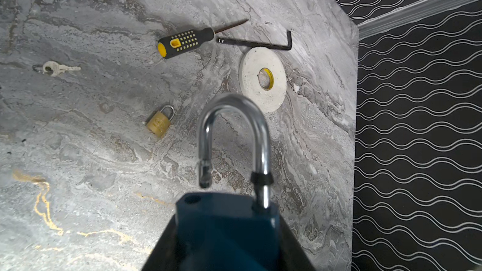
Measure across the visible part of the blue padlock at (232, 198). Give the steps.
True span ≈ 3.4 cm
Opposite edges: (178, 200), (269, 198)
Span in the image = sqrt((269 - 178)^2 + (200 - 198)^2) = 91 px
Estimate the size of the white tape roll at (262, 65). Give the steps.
True span ≈ 11.7 cm
Opposite edges: (260, 47), (264, 112)
Span in the image = sqrt((264 - 260)^2 + (112 - 47)^2) = 65 px
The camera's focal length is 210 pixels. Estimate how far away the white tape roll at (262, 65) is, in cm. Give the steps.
Depth = focal length * true span / span in the image = 210 * 11.7 / 65 = 37.8 cm
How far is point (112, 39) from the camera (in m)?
0.256
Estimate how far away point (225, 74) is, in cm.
35.3
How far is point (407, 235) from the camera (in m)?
0.499
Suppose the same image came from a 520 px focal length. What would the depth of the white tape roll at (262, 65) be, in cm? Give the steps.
Depth = focal length * true span / span in the image = 520 * 11.7 / 65 = 93.6 cm
